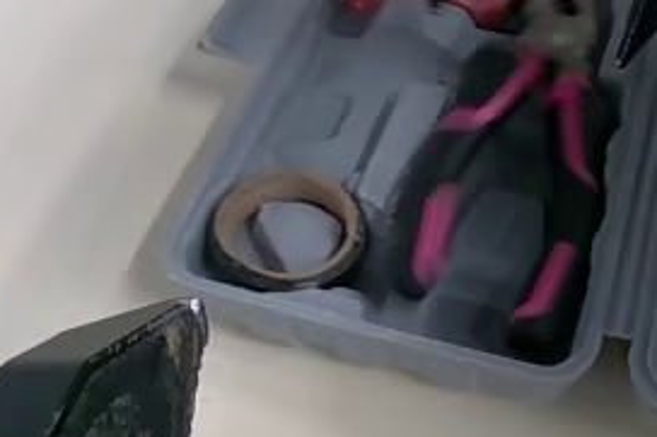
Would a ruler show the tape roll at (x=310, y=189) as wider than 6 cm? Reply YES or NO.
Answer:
NO
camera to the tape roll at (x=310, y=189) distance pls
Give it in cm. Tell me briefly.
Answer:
The tape roll at (x=310, y=189) is at a depth of 27.1 cm.
